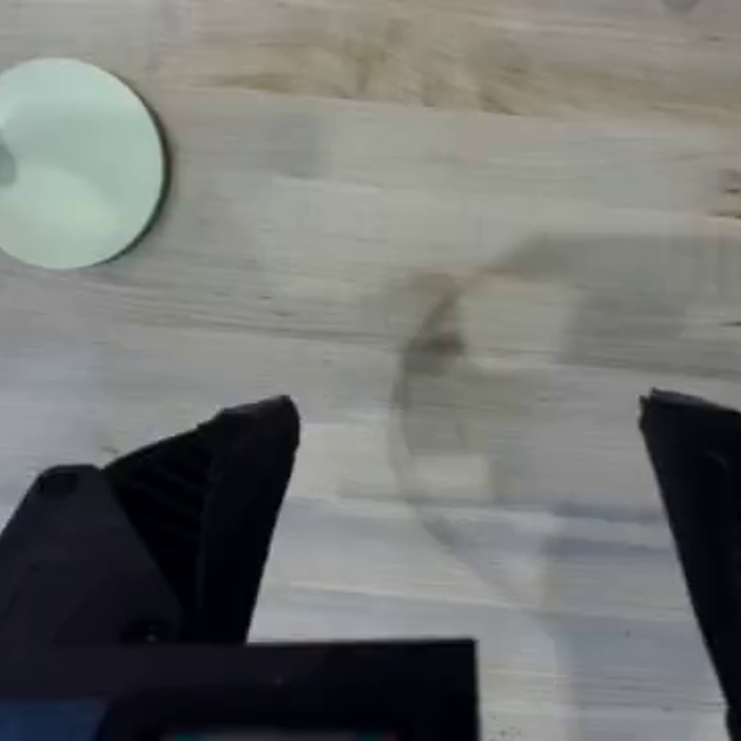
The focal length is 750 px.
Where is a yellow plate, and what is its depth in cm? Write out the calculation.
Location: (60, 161)
Edges: (61, 58), (61, 268)
Apparent size = 268 - 58 = 210 px
True size ≈ 11.7 cm
Depth = focal length × true size / apparent size = 750 × 11.7 / 210 = 41.8 cm
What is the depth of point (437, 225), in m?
0.423
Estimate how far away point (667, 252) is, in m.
0.423
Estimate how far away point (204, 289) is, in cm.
42.7
